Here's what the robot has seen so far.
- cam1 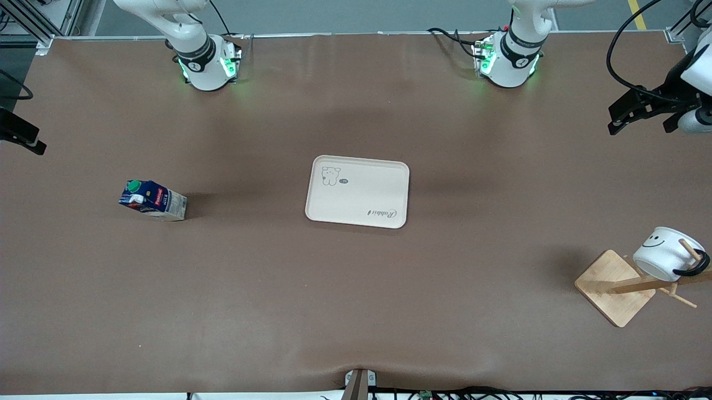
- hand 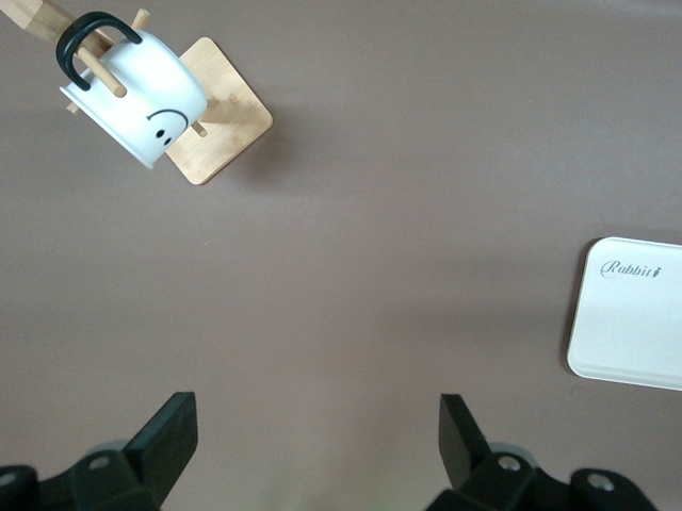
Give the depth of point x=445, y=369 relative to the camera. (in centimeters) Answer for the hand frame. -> Approx. 65.4 cm
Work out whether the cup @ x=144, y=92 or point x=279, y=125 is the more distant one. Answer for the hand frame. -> Point x=279, y=125
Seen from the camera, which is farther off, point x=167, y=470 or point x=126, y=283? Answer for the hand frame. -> Point x=126, y=283
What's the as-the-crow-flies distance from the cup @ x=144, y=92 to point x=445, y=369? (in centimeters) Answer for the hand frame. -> Approx. 55.2 cm
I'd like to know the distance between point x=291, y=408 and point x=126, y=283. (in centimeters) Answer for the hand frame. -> Approx. 33.6 cm
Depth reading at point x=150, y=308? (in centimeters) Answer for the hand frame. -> Approx. 66.7 cm
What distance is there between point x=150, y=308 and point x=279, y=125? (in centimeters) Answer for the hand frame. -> Approx. 35.8 cm
